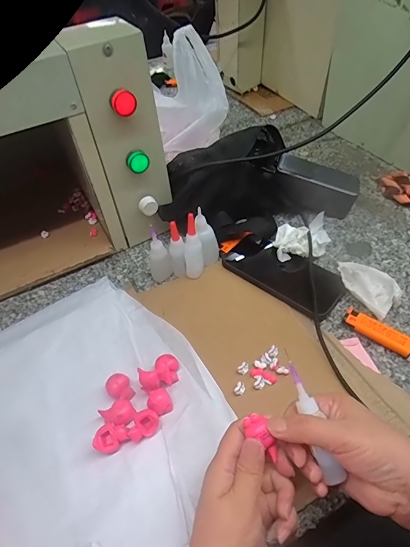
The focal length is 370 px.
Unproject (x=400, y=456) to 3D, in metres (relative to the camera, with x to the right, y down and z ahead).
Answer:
(0.139, 0.130, 0.260)

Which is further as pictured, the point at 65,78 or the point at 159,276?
the point at 159,276

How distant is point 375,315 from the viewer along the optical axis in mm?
450

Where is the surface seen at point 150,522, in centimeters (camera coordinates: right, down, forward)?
(-4.8, 21.6, 31.8)

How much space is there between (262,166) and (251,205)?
7.8cm

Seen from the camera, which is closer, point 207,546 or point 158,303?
point 207,546

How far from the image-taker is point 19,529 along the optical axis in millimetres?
324

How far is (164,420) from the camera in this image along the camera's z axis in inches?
14.80

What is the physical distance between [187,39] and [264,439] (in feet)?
2.12

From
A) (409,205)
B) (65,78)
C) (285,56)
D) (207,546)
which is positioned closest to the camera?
(207,546)

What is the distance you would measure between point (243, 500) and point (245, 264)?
34.0 cm

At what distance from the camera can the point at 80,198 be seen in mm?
628

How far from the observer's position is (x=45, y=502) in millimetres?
337

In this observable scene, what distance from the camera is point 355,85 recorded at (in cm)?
70.1

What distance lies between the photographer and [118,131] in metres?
0.45

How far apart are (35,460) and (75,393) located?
0.233 feet

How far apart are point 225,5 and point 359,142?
42.4cm

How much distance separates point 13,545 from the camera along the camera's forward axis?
1.038 ft

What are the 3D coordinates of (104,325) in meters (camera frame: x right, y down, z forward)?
(-0.125, 0.065, 0.455)

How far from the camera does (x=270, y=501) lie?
0.30 m

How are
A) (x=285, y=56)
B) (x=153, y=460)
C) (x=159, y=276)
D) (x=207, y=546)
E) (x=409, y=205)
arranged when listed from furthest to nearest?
(x=285, y=56) > (x=409, y=205) > (x=159, y=276) > (x=153, y=460) > (x=207, y=546)

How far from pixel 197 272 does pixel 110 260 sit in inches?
5.75
